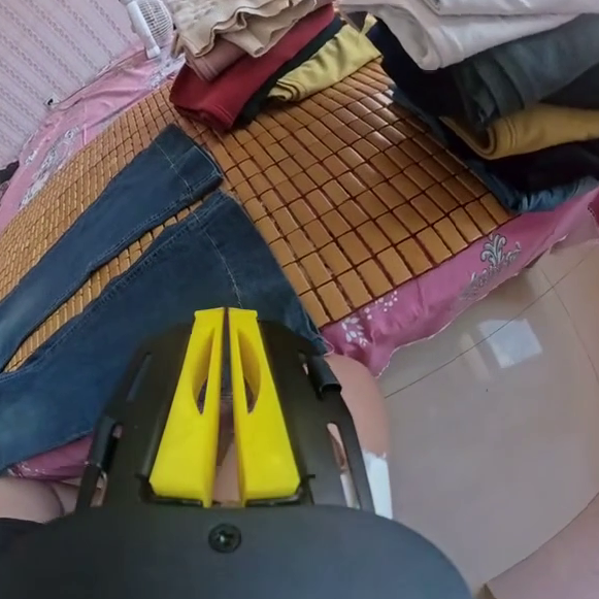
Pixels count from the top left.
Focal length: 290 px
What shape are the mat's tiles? Small rectangles
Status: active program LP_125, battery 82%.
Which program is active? The active program is LP_125.
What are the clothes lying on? They are on a bed covered with a brown tiled mat.
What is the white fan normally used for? It is used to blow air and keep people cool.
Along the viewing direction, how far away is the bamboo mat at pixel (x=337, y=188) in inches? 13 inches, roughly.
